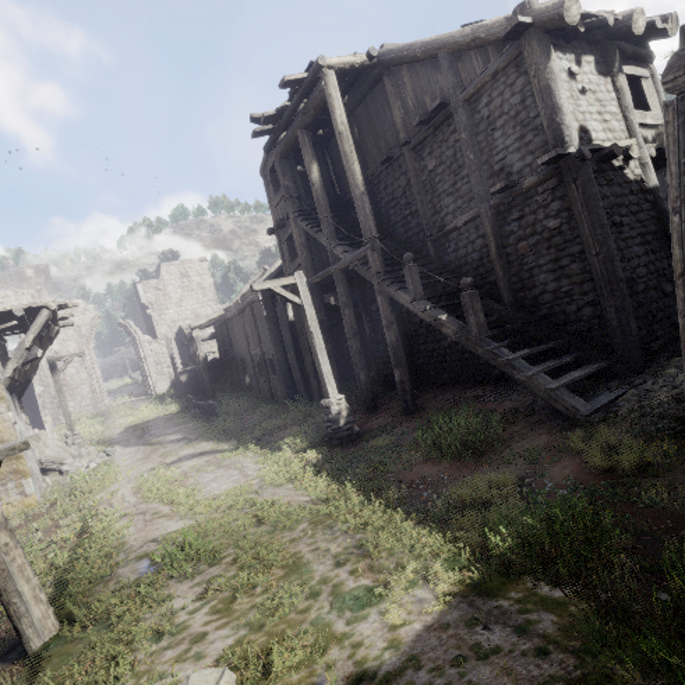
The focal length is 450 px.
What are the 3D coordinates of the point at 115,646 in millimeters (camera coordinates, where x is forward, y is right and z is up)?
(4888, -2487, -3349)

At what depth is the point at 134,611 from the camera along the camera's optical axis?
568cm

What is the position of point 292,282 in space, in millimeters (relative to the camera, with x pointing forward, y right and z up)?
(12175, -1325, 1604)

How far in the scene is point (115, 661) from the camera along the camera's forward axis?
489 cm

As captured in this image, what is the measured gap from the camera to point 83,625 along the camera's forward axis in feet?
19.6

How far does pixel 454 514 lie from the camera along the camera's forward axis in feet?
20.3

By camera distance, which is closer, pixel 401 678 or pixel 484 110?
pixel 401 678

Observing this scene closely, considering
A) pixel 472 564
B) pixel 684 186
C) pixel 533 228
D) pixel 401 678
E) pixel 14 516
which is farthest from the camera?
pixel 14 516

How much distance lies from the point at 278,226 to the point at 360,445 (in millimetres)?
10541

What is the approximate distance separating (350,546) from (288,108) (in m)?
14.2

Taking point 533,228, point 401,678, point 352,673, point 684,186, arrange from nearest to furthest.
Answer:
point 401,678, point 352,673, point 684,186, point 533,228

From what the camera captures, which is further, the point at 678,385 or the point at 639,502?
the point at 678,385

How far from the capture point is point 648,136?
11.4 meters

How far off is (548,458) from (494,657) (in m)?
4.49

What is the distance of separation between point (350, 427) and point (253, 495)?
3625 millimetres

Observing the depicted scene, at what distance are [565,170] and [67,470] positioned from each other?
19.2m

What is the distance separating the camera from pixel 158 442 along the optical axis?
61.8 ft

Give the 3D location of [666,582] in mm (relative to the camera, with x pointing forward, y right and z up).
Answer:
(3802, 2877, -2130)

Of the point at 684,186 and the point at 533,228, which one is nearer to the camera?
the point at 684,186

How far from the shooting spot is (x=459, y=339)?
10.5 meters

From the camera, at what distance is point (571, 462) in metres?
6.80

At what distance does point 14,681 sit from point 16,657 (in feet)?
2.72

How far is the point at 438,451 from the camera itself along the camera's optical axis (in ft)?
30.3
